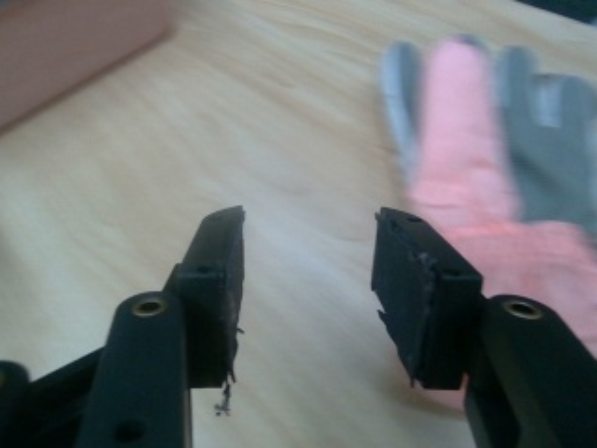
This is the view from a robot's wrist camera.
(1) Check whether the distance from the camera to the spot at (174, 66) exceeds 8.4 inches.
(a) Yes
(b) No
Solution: a
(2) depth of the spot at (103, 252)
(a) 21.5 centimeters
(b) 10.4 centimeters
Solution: a
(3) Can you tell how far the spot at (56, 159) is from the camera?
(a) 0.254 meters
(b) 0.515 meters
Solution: a
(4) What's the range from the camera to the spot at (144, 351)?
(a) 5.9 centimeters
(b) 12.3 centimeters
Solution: a
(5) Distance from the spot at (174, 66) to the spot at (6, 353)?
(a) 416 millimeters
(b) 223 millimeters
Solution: b
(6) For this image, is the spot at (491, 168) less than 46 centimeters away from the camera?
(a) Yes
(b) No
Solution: a
